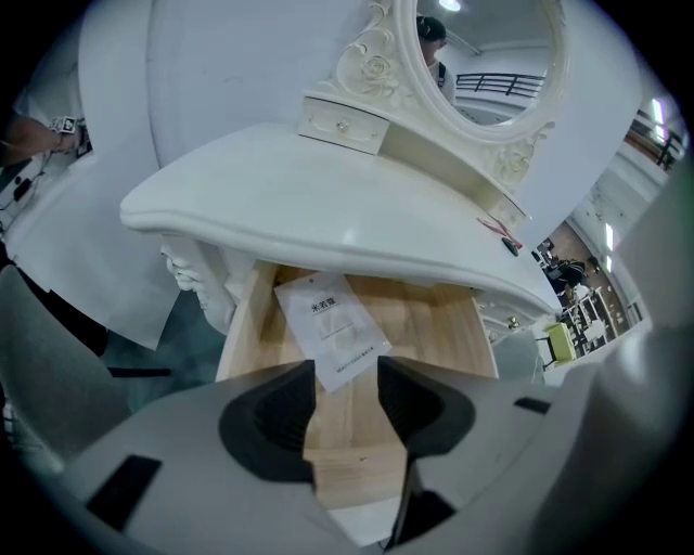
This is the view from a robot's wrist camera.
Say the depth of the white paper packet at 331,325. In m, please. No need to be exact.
About 0.22 metres.

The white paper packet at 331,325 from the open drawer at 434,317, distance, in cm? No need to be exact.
About 19 centimetres.

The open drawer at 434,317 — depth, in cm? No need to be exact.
About 28 centimetres.

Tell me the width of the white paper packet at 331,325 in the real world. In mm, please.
About 109 millimetres.

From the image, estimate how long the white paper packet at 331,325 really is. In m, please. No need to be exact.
About 0.16 metres.

